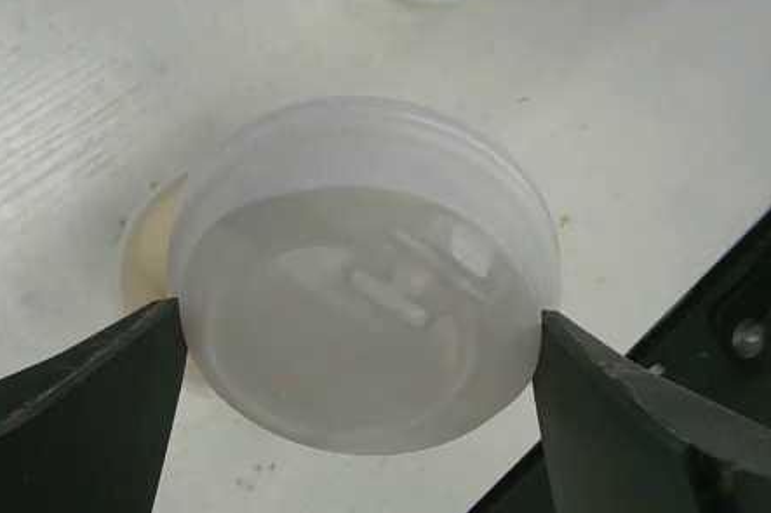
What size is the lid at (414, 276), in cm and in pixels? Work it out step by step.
True span ≈ 8.0 cm
Edges: (169, 276), (559, 276)
Span in pixels = 559 - 169 = 390 px
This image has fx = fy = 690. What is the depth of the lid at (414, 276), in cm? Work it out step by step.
Depth = focal length · true span / span in pixels = 690 · 8.0 / 390 = 14.2 cm
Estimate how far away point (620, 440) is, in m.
0.091
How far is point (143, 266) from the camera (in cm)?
22.5
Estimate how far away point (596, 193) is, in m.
0.442
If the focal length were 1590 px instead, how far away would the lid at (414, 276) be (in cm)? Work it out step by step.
Depth = focal length · true span / span in pixels = 1590 · 8.0 / 390 = 32.6 cm
